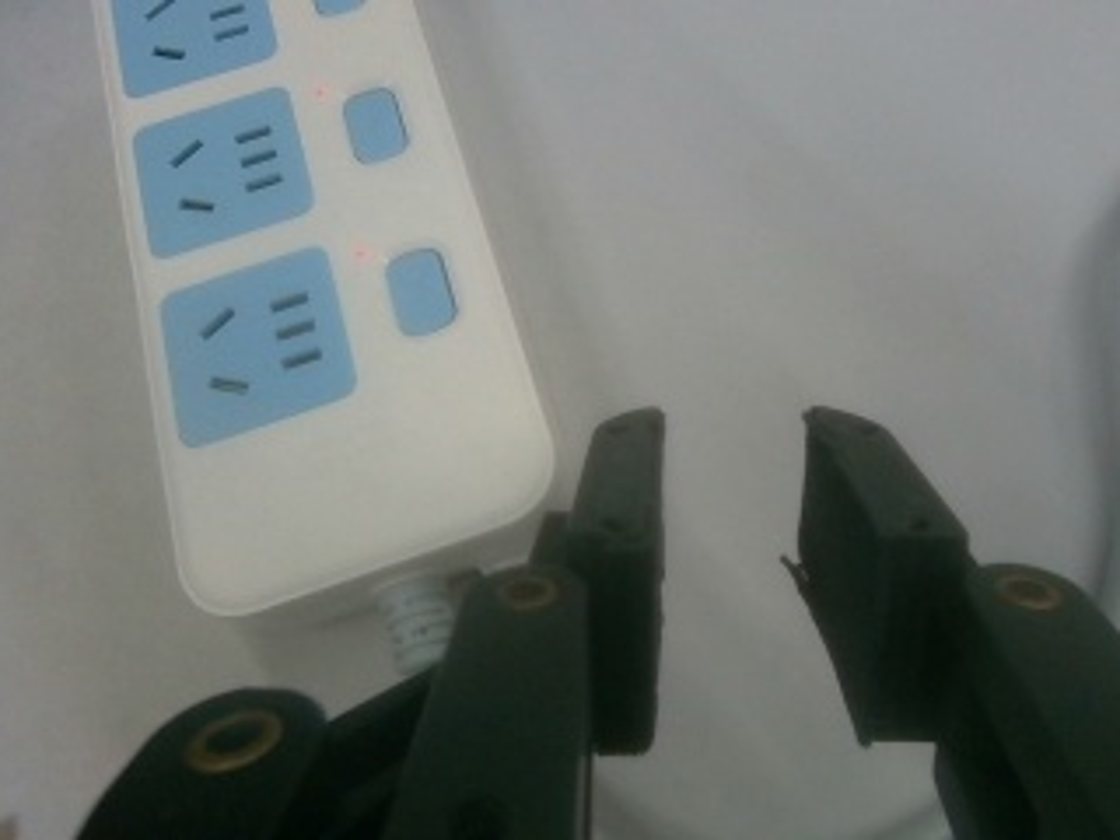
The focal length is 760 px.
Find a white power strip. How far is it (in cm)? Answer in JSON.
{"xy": [355, 446], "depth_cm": 14.0}
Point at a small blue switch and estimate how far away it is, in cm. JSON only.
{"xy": [372, 110], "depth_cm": 16.3}
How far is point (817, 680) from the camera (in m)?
0.154
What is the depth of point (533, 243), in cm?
18.5
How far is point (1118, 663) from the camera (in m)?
0.061
